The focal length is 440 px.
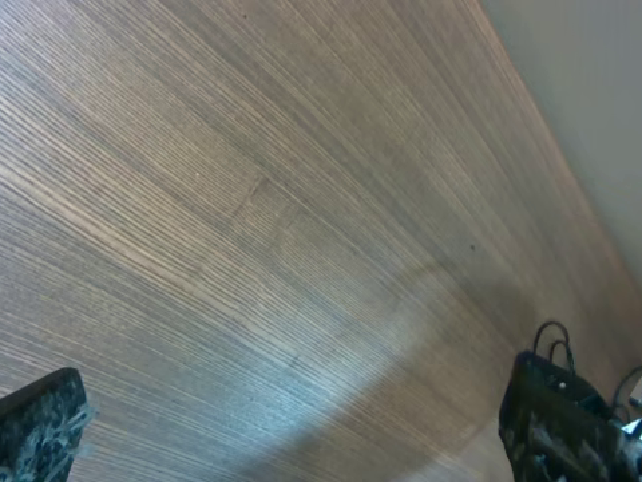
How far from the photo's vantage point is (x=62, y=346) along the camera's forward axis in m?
0.23

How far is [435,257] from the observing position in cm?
41.0

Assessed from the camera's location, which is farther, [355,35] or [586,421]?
[355,35]

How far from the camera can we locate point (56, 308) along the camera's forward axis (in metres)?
0.23

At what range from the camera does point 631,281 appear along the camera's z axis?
68.5 cm

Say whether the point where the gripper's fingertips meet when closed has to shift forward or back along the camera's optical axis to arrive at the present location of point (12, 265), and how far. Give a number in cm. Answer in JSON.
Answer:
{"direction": "forward", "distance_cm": 12.0}

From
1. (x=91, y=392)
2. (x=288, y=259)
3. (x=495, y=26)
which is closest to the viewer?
(x=91, y=392)

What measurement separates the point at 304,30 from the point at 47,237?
219 millimetres

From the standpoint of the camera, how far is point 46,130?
22.1 centimetres

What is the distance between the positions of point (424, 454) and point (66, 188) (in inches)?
15.15

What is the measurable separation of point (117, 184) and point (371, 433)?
11.31 inches

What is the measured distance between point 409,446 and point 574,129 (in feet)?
1.30

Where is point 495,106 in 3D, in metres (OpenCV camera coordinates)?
(0.178, -0.137, 0.451)

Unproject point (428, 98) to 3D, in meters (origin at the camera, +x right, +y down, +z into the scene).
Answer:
(0.095, -0.127, 0.391)

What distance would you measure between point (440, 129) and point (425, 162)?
0.122 ft

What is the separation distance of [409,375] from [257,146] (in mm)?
248

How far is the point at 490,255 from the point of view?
1.513 ft

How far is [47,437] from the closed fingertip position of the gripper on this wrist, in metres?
0.05

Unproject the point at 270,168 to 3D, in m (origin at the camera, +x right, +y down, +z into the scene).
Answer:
(-0.035, -0.051, 0.302)

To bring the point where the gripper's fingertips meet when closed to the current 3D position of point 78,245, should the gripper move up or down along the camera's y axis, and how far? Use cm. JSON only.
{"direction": "up", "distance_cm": 3.1}

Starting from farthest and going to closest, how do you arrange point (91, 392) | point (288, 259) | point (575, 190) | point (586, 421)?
point (575, 190) > point (288, 259) > point (91, 392) > point (586, 421)

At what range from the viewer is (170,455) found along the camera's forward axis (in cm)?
27.1

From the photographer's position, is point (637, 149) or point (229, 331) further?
point (637, 149)

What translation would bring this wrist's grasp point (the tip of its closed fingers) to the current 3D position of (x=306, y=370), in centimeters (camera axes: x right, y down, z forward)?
(-0.5, 6.4, 23.5)

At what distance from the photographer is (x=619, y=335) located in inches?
26.42

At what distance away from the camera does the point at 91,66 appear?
0.759ft
